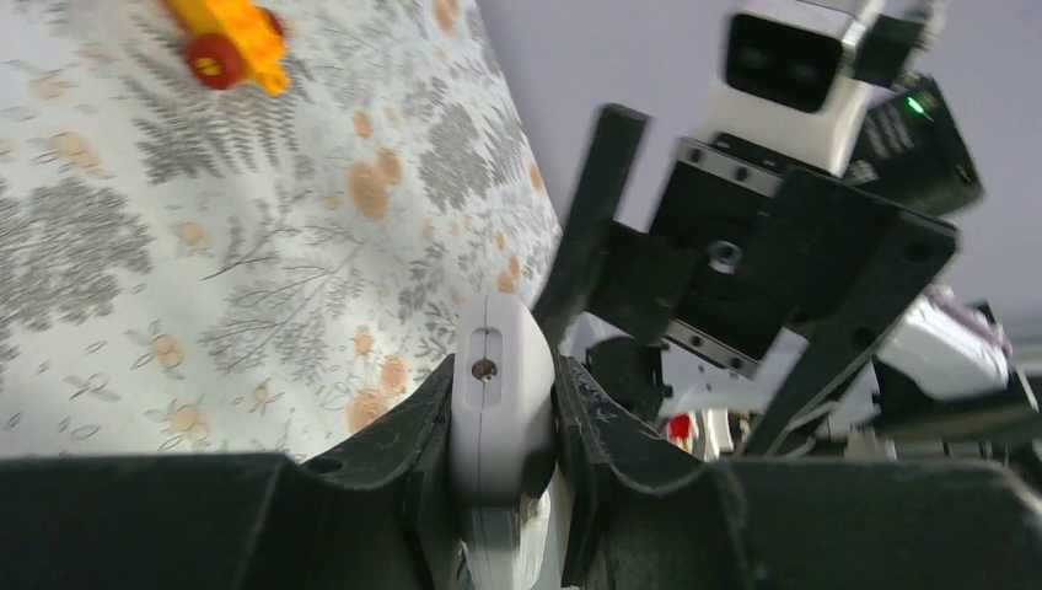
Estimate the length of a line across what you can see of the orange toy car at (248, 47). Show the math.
True size: about 5.2 cm
Edges: (186, 47), (285, 47)
Size in pixels = 285 - 186 = 99 px
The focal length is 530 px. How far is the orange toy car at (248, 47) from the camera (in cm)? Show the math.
Depth = focal length * true size / size in pixels = 530 * 5.2 / 99 = 27.8 cm
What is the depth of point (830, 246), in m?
0.196
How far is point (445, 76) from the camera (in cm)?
55.1
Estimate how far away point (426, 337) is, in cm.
44.1
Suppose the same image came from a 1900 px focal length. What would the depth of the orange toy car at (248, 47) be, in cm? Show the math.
Depth = focal length * true size / size in pixels = 1900 * 5.2 / 99 = 99.8 cm
